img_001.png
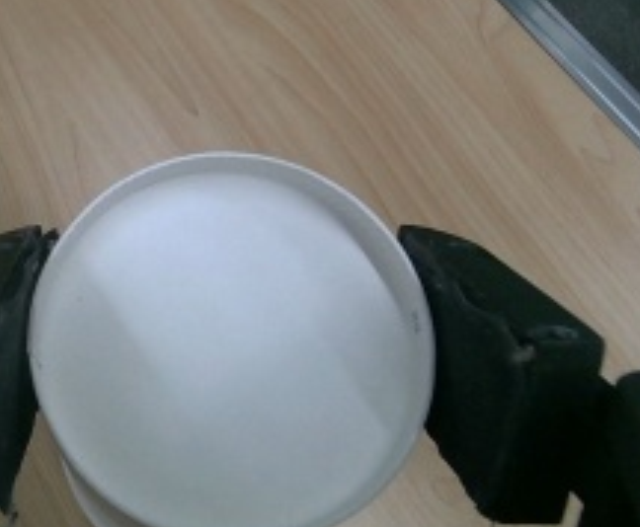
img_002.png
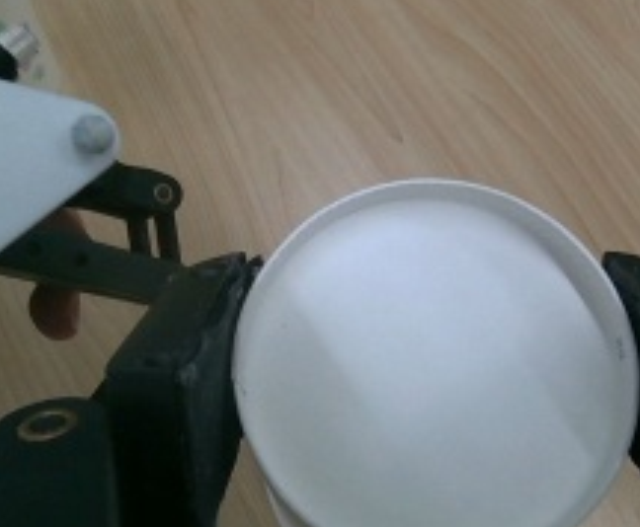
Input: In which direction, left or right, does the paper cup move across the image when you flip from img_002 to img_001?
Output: Left
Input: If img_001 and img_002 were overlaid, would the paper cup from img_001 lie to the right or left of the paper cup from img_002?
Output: Left
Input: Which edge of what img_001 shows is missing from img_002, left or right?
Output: Right
